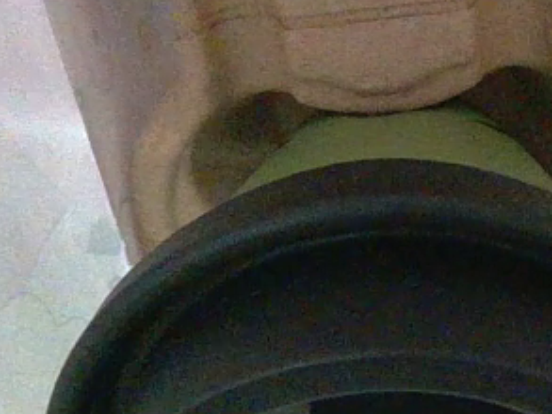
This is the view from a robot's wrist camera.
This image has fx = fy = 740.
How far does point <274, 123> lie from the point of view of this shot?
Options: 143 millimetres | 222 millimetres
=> 143 millimetres
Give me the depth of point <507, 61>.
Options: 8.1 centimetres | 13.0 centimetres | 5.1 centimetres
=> 13.0 centimetres
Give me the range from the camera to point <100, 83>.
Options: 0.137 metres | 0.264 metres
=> 0.137 metres
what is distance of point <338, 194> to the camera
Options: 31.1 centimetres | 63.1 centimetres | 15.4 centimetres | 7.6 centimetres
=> 7.6 centimetres
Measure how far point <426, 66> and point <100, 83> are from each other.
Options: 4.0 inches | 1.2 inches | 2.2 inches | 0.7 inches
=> 2.2 inches
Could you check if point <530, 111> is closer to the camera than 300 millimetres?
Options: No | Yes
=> Yes
